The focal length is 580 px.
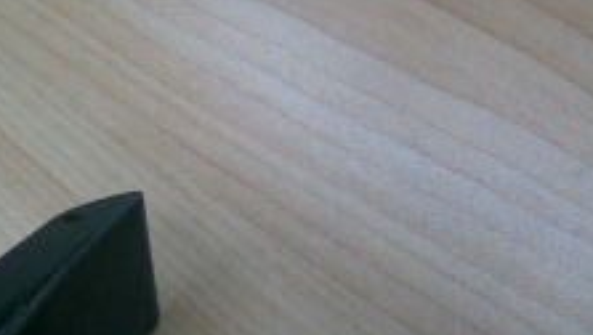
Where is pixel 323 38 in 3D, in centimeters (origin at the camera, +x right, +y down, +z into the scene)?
(0.6, -2.8, 12.5)

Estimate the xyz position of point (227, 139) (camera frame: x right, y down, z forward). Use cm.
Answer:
(-1.3, -0.5, 11.6)

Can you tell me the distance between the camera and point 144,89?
0.406 ft

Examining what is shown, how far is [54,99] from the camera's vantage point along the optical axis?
0.125 m

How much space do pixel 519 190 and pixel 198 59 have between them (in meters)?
0.071

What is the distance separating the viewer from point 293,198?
109mm

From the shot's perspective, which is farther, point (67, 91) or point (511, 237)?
point (67, 91)

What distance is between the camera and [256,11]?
13.0cm

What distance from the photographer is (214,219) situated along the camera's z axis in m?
0.109

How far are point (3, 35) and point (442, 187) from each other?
9.9cm

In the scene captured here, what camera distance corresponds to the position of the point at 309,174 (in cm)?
11.1

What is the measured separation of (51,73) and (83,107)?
0.039 feet

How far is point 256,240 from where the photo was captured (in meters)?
0.106

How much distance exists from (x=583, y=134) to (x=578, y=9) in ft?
0.113

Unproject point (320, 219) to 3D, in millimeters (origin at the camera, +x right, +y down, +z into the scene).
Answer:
(5, 9, 106)

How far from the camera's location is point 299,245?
0.104 m

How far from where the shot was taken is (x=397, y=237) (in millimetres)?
103

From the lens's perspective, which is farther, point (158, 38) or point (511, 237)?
point (158, 38)

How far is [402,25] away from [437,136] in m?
0.029
